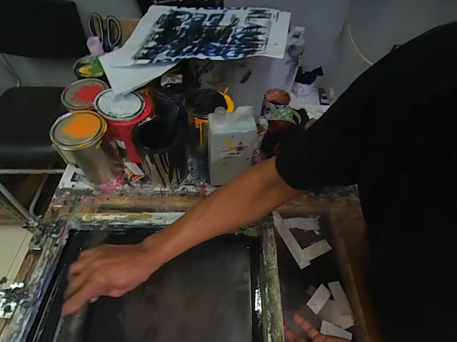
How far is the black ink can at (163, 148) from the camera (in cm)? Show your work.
Endpoints: (160, 117), (160, 186)
Actual span ≈ 16.5 cm
Apparent span = 186 - 117 = 69 px
Focal length ≈ 250 px
Depth = focal length · actual span / apparent span = 250 · 16.5 / 69 = 59.8 cm
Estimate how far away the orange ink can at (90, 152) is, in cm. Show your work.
Endpoints: (68, 112), (104, 184)
Actual span ≈ 18.8 cm
Apparent span = √((104 - 68)² + (184 - 112)²) = 80 px
Depth = focal length · actual span / apparent span = 250 · 18.8 / 80 = 58.8 cm
